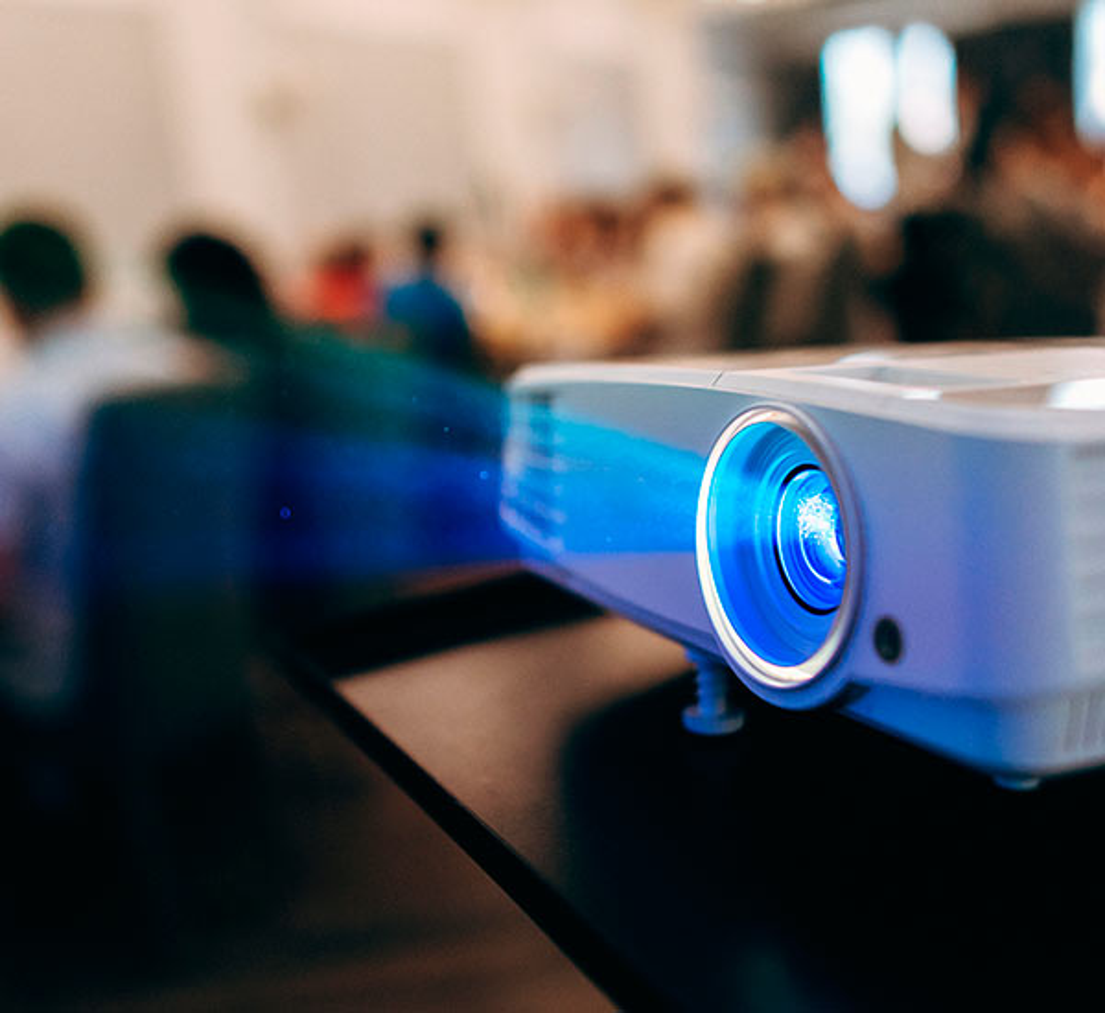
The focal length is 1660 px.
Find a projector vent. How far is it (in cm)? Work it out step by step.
Location: (535, 470)
Edges: (531, 393), (540, 546)
Apparent span = sqrt((540 - 531)**2 + (546 - 393)**2) = 153 px
Physical span ~ 5.4 cm
Depth = focal length * physical span / apparent span = 1660 * 5.4 / 153 = 58.6 cm
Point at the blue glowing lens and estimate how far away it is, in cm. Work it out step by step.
Location: (811, 540)
Edges: (802, 468), (822, 612)
Apparent span = sqrt((822 - 802)**2 + (612 - 468)**2) = 145 px
Physical span ~ 4.2 cm
Depth = focal length * physical span / apparent span = 1660 * 4.2 / 145 = 48.1 cm
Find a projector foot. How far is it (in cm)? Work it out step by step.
Location: (711, 700)
Edges: (700, 654), (717, 733)
Apparent span = sqrt((717 - 700)**2 + (733 - 654)**2) = 81 px
Physical span ~ 2.5 cm
Depth = focal length * physical span / apparent span = 1660 * 2.5 / 81 = 51.2 cm
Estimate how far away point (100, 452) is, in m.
0.812
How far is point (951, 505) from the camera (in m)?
0.404
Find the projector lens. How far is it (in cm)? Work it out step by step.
Location: (778, 551)
Edges: (767, 407), (789, 702)
Apparent span = sqrt((789 - 767)**2 + (702 - 407)**2) = 296 px
Physical span ~ 8.5 cm
Depth = focal length * physical span / apparent span = 1660 * 8.5 / 296 = 47.7 cm
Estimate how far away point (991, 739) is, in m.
0.411
